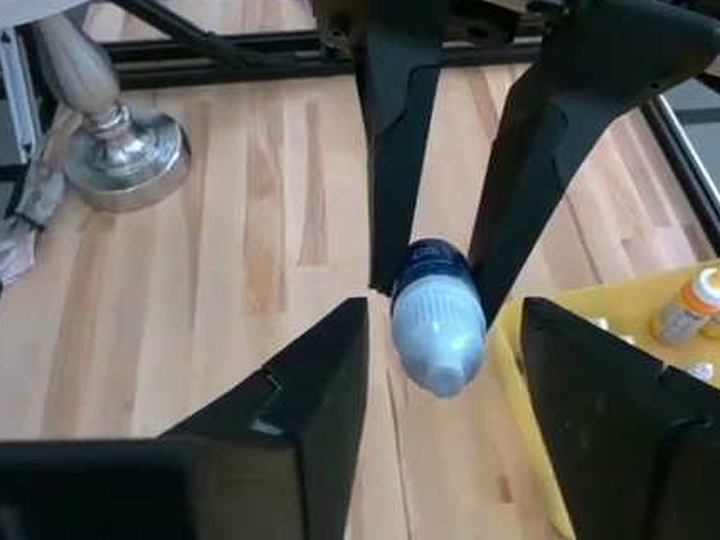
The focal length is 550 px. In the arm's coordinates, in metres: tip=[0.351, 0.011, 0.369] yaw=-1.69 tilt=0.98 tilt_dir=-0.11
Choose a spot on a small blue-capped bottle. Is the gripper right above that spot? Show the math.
Small blue-capped bottle: pixel (438, 318)
Going straight down, the gripper lands at: (456, 326)
Gap right in the picture ≈ -0.003 m
Gap up in the picture ≈ -0.004 m
Picture right, in the arm's axes = (cos(yaw), sin(yaw)) = (cos(-1.69), sin(-1.69)) = (-0.119, -0.993)
Picture up, in the arm's axes = (-sin(yaw), cos(yaw)) = (0.993, -0.119)
Move = gap right × picture right + gap up × picture up = -0.003 × (-0.119, -0.993) + (-0.004) × (0.993, -0.119) = (-0.004, 0.003) m
Target = tip + move = (0.351, 0.011) + (-0.004, 0.003) = (0.347, 0.014) m
Length of the move = √((-0.004)² + 0.003²) = 0.005 m
Lined up (within 0.02 m)? 0.005 < 0.02, so yes
